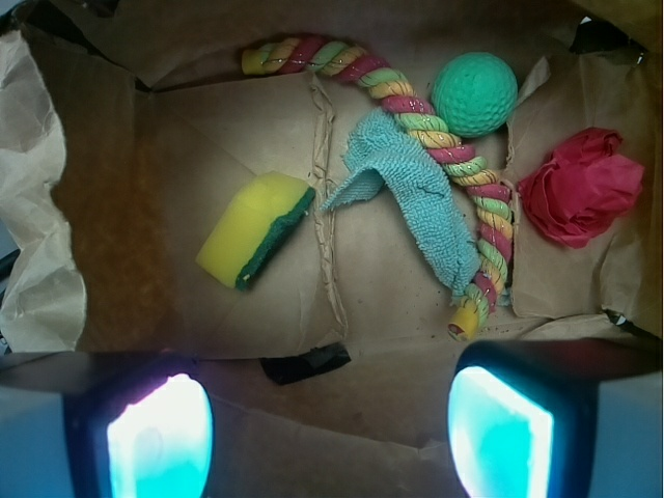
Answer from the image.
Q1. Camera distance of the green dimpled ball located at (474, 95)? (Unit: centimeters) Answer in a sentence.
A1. From the viewpoint of this photo, the green dimpled ball located at (474, 95) is 15.7cm away.

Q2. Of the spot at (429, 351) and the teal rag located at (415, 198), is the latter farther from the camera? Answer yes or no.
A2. No.

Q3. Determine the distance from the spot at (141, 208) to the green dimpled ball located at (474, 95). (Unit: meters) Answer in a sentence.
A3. The vector from the spot at (141, 208) to the green dimpled ball located at (474, 95) has a length of 0.178m.

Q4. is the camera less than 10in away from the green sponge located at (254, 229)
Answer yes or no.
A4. Yes.

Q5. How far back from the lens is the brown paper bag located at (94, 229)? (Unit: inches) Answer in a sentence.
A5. The brown paper bag located at (94, 229) has a depth from the camera of 6.0in.

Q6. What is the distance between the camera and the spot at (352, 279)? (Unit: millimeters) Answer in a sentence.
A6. The spot at (352, 279) lies at roughly 201mm from the camera.

